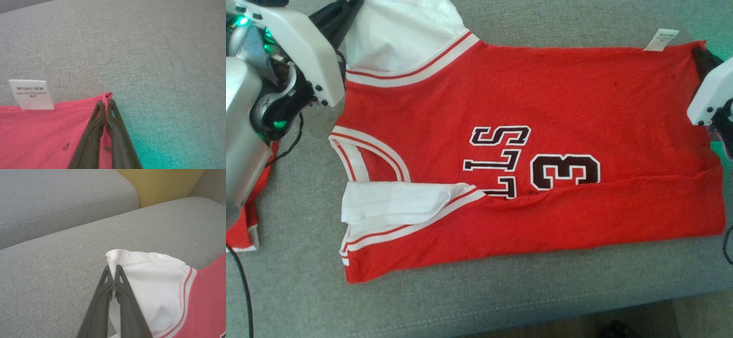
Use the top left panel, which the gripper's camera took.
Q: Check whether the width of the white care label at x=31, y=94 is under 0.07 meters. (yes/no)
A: Yes
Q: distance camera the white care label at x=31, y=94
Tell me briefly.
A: Roughly 0.091 meters.
